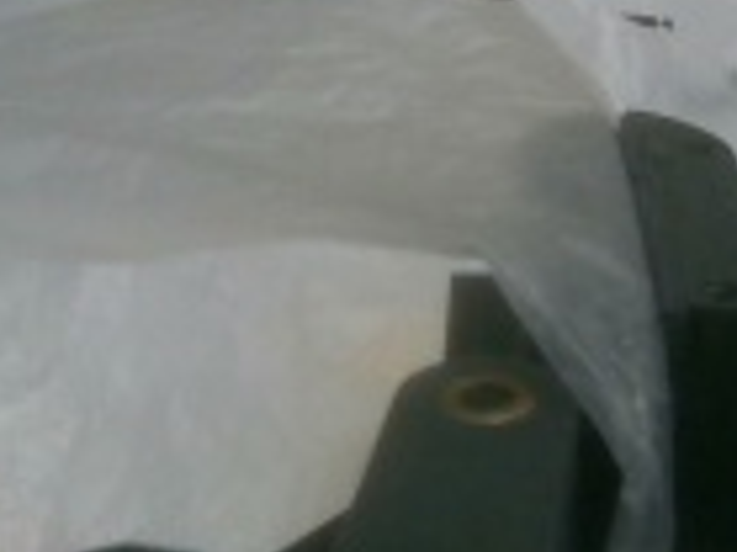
Input: Camera distance of the surface at (257,421)?
Output: Roughly 259 millimeters.
Input: Straight-line distance, the surface at (262,437) to the surface at (257,421)?
Output: Roughly 4 millimeters.
Input: I'd like the distance from the camera to the surface at (686,459).
Output: Roughly 79 millimeters.
Input: Estimate the camera's range to the surface at (66,331).
Output: Roughly 267 millimeters.
